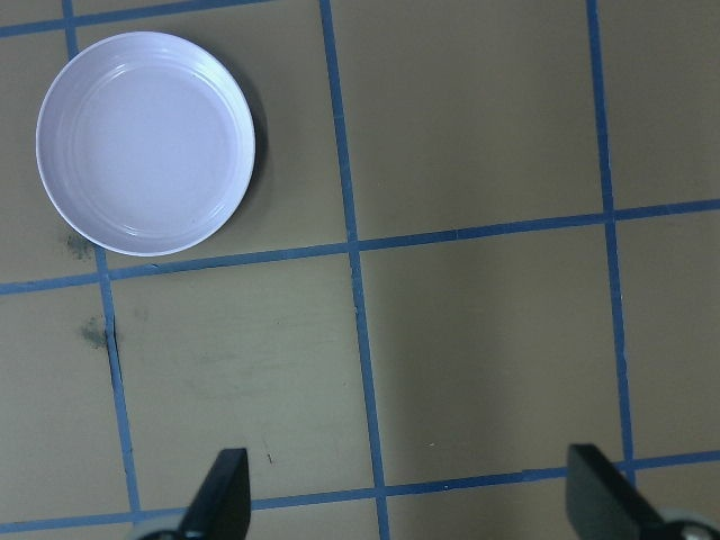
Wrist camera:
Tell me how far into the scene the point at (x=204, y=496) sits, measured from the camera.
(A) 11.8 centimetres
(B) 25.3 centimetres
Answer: (A)
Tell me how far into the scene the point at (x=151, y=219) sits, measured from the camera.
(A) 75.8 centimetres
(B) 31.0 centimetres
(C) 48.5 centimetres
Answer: (C)
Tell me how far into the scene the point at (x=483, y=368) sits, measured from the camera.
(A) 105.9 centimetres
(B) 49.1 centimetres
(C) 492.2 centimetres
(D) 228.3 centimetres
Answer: (B)
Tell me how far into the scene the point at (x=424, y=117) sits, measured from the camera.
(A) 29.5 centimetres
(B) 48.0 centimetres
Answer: (B)
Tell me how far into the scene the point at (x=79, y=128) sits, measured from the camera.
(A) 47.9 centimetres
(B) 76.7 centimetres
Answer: (A)
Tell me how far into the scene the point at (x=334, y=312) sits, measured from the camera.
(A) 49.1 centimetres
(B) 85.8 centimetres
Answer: (A)
